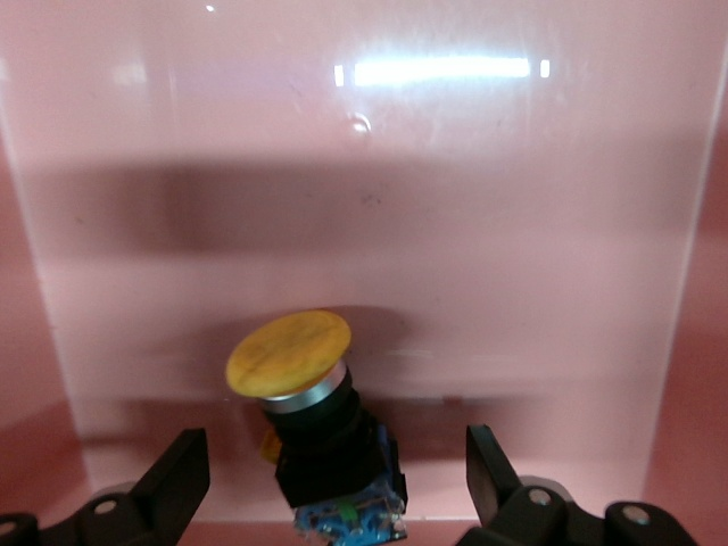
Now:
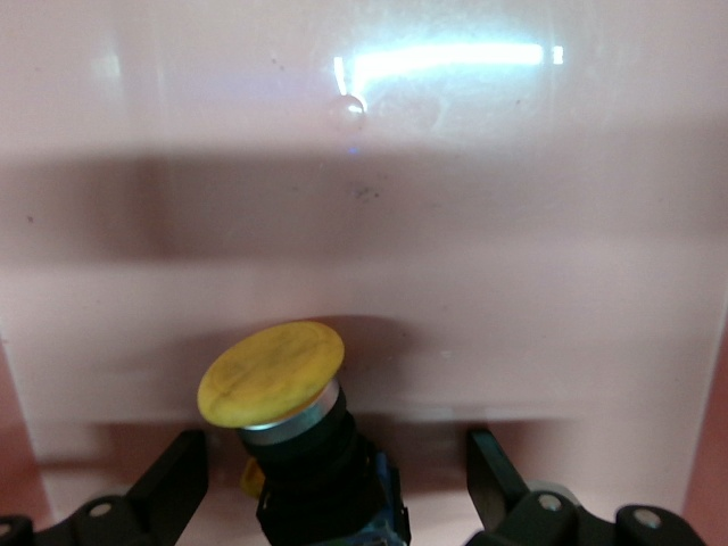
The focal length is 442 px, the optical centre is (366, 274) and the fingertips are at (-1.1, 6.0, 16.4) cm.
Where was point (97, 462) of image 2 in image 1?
[131, 437]
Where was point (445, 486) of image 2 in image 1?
[438, 456]
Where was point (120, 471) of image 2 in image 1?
[149, 445]
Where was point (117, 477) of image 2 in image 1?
[147, 451]
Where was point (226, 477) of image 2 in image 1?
[246, 446]
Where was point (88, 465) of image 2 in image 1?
[122, 440]
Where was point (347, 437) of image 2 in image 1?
[352, 410]
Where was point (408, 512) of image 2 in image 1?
[405, 477]
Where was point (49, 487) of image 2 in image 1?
[88, 460]
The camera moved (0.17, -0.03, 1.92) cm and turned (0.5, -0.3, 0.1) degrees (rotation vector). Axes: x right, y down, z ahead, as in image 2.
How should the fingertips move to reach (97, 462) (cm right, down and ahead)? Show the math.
In image 1: (131, 437)
Lens distortion: small
With the camera's turn undone = (131, 437) rotated by (-0.5, 0.3, -0.1) degrees = (133, 441)
Disparity in x = 133 - 97 = 36 px
Pixels from centre = 133 - 366 = -233 px
Depth = (focal length · move right - pixels from centre · move ahead) / disparity = (442 · 0.17 - (-233) · 1.92) / 36 = (75.14 - (-447.36)) / 36 = 522.5 / 36 = 14.5 cm
Right of the camera ≈ -9.0 cm
Down from the camera ≈ 6.2 cm
From the fingertips = (right, down, depth) - fingertips = (-9.0, 6.2, 14.5) - (-1.1, 6.0, 16.4) = (-7.9, 0.2, -1.9) cm
Would the fingertips close on that exact spot? no
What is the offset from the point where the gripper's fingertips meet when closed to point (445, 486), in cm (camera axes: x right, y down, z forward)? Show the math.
In image 1: (438, 456)
Lens distortion: small
With the camera's turn undone = (438, 456) rotated by (-0.5, 0.3, -0.1) degrees = (441, 461)
Disparity in y = 461 - 486 = -25 px
Pixels from centre = 461 - 274 = 187 px
Depth = (focal length · move down - pixels from centre · move ahead) / disparity = (442 · (-0.03) - 187 · 1.92) / (-25) = (-13.26 - 359.04) / (-25) = -372.3 / (-25) = 14.9 cm
Right of the camera = (x - centre x) · depth / focal length = (445 - 366) · 14.9 / 442 = 2.7 cm
Down from the camera = (y - centre y) · depth / focal length = (486 - 274) · 14.9 / 442 = 7.1 cm
From the fingertips = (right, down, depth) - fingertips = (2.7, 7.1, 14.9) - (-1.1, 6.0, 16.4) = (3.8, 1.1, -1.5) cm
Would the fingertips close on that exact spot? maybe
